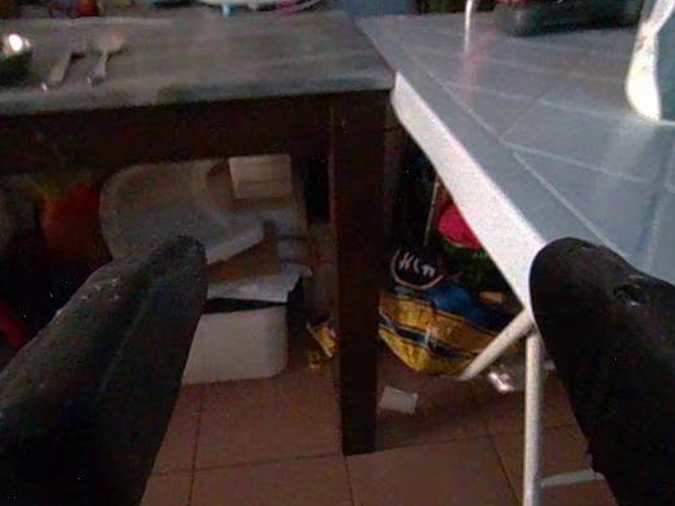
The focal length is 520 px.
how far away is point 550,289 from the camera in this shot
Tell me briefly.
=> About 9.7 cm.
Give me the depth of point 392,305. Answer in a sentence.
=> It's roughly 100.5 cm from the lens.
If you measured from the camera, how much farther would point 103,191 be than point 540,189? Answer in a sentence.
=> Point 103,191 is farther by 78.5 cm.
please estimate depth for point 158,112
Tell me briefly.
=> Around 53.7 cm.
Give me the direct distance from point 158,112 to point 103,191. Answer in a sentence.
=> I get 66.1 cm.
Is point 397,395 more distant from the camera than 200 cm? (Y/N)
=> N
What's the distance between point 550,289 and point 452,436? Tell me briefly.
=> About 99.7 cm, straight-line.
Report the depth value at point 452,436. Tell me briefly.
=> About 101.2 cm.
